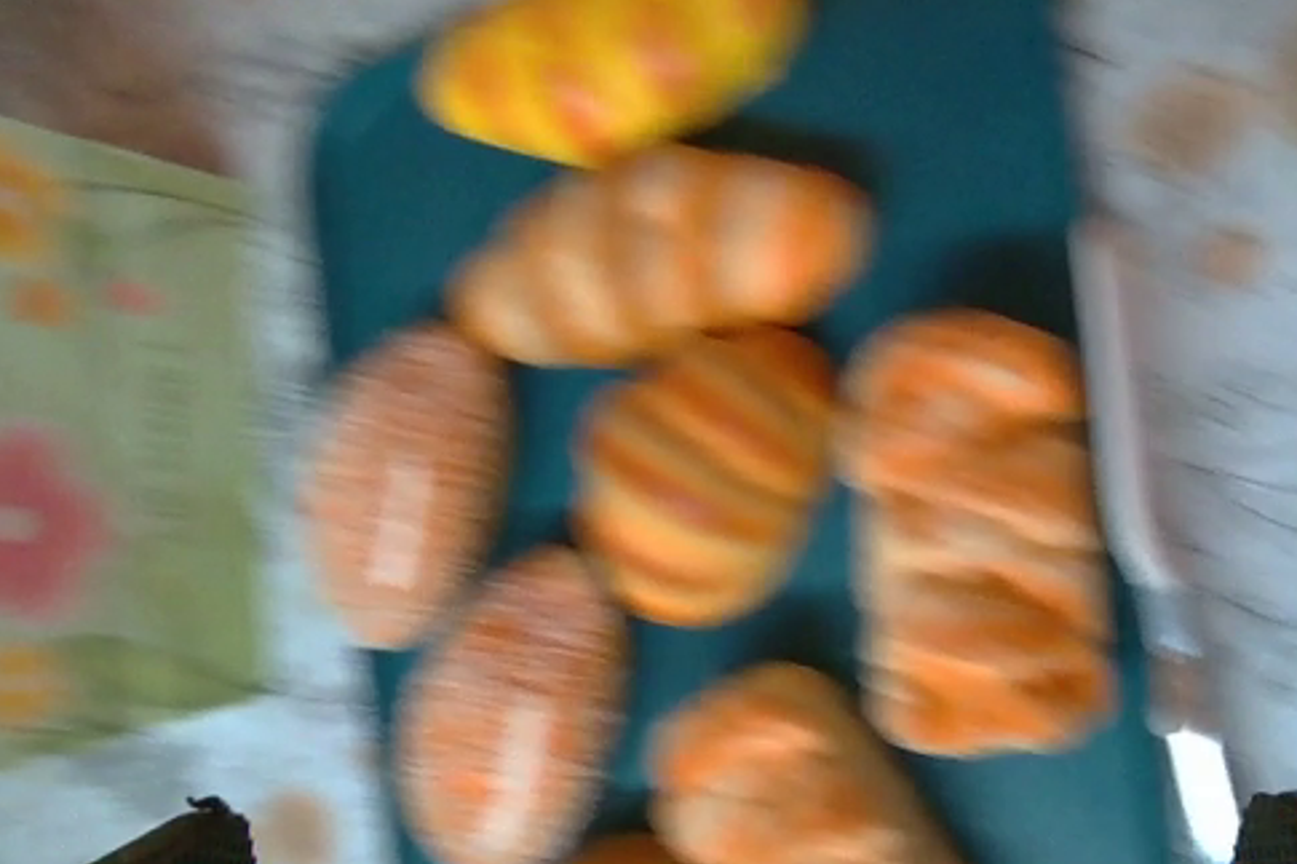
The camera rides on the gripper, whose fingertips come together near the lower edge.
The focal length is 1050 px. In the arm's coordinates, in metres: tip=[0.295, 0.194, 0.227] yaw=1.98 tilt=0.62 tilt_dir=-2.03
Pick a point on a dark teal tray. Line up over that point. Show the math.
Dark teal tray: at (921, 89)
Spot straight below the gripper: (1038, 627)
Offset right in the image: about -0.034 m
Offset up in the image: about 0.148 m
Image right, in the arm's axes = (cos(yaw), sin(yaw)) = (cos(1.98), sin(1.98)) = (-0.398, 0.917)
Image up, in the arm's axes = (-sin(yaw), cos(yaw)) = (-0.917, -0.398)
Move = offset right * image right + offset up * image up = -0.034 * (-0.398, 0.917) + 0.148 * (-0.917, -0.398) = (-0.122, -0.090) m
Target = tip + move = (0.295, 0.194) + (-0.122, -0.090) = (0.173, 0.104) m
Length of the move = sqrt((-0.122)^2 + (-0.090)^2) = 0.152 m
Lined up already (within 0.02 m)? 0.152 >= 0.02, so no
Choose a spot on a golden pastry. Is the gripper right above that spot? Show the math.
Golden pastry: at (512, 710)
Spot straight below the gripper: (1038, 627)
Offset right in the image: about -0.148 m
Offset up in the image: about -0.029 m
Image right, in the arm's axes = (cos(yaw), sin(yaw)) = (cos(1.98), sin(1.98)) = (-0.398, 0.917)
Image up, in the arm's axes = (-sin(yaw), cos(yaw)) = (-0.917, -0.398)
Move = offset right * image right + offset up * image up = -0.148 * (-0.398, 0.917) + (-0.029) * (-0.917, -0.398) = (0.085, -0.124) m
Target = tip + move = (0.295, 0.194) + (0.085, -0.124) = (0.380, 0.070) m
Length of the move = sqrt(0.085^2 + (-0.124)^2) = 0.150 m
Lined up (within 0.02 m)? 0.150 >= 0.02, so no
